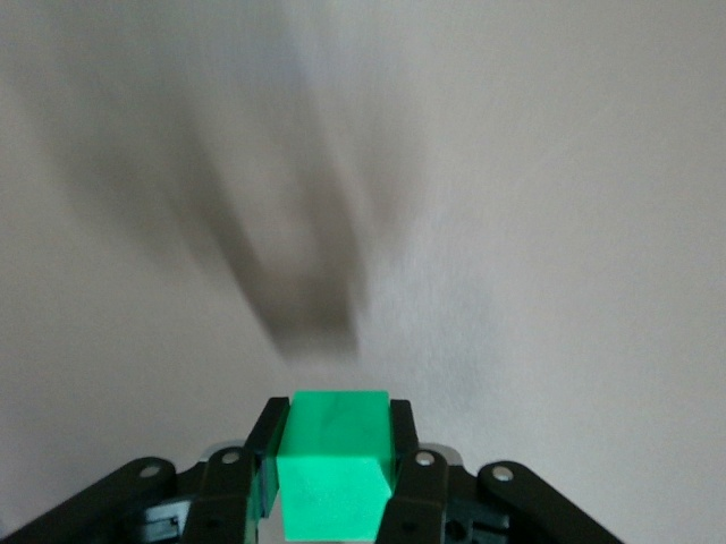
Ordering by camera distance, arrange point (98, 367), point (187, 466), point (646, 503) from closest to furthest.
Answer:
1. point (98, 367)
2. point (187, 466)
3. point (646, 503)

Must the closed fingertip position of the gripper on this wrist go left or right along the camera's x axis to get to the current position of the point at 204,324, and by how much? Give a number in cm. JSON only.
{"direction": "left", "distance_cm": 6.3}

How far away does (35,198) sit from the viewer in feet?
0.57

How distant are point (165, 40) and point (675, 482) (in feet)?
1.08

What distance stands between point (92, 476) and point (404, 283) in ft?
0.64

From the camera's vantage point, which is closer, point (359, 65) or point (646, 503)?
point (359, 65)

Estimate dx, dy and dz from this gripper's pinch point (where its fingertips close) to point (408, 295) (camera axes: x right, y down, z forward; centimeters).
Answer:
(2.9, -5.4, 3.1)

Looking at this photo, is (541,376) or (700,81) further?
(541,376)

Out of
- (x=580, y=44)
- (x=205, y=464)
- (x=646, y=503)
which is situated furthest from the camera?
(x=646, y=503)

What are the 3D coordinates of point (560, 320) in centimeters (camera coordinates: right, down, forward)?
(9.0, 2.0, 20.3)

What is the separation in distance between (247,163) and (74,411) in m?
0.15

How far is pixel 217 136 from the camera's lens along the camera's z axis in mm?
167

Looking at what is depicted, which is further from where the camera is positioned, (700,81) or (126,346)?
(126,346)

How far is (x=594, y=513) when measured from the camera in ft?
0.83

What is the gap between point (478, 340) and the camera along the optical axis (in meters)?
0.21

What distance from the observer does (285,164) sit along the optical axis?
0.17 metres

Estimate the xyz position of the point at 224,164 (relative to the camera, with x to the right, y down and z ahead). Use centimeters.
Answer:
(-5.6, -4.4, 17.1)

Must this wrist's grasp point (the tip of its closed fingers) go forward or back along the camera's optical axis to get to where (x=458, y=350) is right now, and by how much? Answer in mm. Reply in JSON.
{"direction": "forward", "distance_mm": 44}

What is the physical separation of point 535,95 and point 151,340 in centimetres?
19.3

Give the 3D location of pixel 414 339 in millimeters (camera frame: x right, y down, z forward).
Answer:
(22, 29, 205)

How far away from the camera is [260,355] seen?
205 millimetres

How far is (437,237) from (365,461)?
0.10 m

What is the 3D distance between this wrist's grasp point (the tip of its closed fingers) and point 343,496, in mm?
30

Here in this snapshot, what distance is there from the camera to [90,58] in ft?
0.51

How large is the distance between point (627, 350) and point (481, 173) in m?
0.12

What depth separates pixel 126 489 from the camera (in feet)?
0.34

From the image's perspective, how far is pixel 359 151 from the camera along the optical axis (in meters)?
0.17
